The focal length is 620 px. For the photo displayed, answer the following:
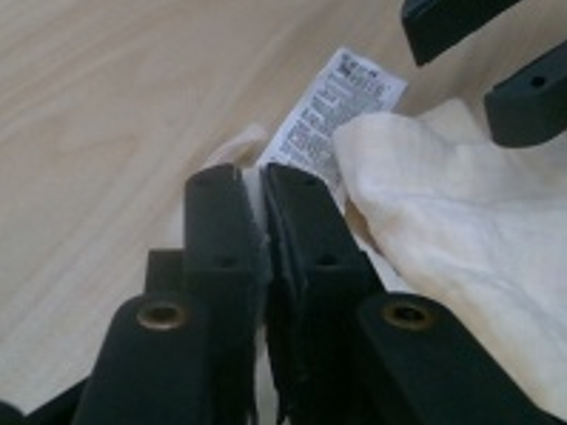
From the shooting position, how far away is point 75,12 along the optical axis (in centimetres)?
20.5

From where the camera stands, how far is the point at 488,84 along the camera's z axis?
0.814ft

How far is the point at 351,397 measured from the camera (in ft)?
0.258

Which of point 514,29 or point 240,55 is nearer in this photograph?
point 240,55

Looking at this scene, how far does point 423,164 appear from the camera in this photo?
0.202m

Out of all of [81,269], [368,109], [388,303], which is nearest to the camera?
[388,303]

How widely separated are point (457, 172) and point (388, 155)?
0.024 meters

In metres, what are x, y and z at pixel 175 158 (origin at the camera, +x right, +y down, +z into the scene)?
(-0.033, -0.016, 0.185)

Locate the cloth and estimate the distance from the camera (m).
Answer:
(500,235), 0.198 m

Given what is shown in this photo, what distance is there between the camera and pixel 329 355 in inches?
3.12

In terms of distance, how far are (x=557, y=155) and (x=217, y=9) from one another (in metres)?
0.129

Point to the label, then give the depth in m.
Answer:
[329,112], 0.209 m

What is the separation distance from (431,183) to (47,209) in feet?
0.383

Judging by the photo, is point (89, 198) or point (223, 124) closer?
point (89, 198)

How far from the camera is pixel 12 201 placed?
16.1 centimetres

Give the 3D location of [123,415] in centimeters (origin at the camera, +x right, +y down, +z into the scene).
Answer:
(-1.5, 1.9, 5.6)

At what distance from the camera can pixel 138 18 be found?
8.39 inches

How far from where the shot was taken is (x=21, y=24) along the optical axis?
195mm
